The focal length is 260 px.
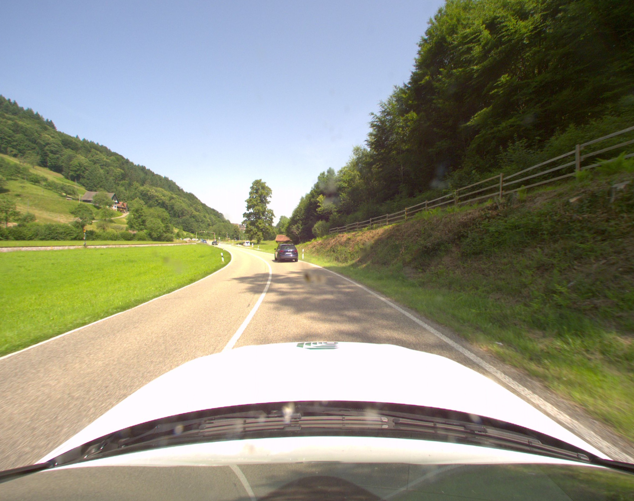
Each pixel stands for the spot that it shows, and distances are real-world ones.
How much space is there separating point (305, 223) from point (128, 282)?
36986 mm

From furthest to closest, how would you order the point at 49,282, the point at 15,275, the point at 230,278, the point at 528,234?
the point at 15,275 > the point at 49,282 > the point at 230,278 > the point at 528,234

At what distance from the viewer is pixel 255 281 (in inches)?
438

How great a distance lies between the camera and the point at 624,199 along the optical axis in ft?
16.4

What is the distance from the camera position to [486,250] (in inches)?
313

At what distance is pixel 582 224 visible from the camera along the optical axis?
17.9 feet

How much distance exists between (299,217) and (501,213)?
49203 mm

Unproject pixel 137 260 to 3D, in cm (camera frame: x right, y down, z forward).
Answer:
(-2423, 129, 3415)

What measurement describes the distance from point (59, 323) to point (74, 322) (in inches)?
24.5

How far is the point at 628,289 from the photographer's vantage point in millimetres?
3951

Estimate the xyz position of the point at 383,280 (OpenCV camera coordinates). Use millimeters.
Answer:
(2617, 1152, 10224)

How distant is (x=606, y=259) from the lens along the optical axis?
461 centimetres

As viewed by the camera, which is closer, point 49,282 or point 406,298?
point 406,298

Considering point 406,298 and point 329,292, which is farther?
point 329,292

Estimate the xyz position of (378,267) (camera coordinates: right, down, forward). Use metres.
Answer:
(3.39, 0.91, 14.34)

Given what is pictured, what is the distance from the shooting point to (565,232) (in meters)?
5.79

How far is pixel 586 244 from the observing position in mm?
4997

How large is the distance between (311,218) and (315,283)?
4377cm

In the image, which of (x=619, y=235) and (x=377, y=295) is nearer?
(x=619, y=235)

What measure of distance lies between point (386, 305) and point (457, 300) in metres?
1.62

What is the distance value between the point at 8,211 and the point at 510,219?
4813 inches

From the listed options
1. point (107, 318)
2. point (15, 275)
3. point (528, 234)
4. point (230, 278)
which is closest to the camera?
point (107, 318)

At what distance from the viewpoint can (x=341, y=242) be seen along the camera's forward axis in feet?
87.8
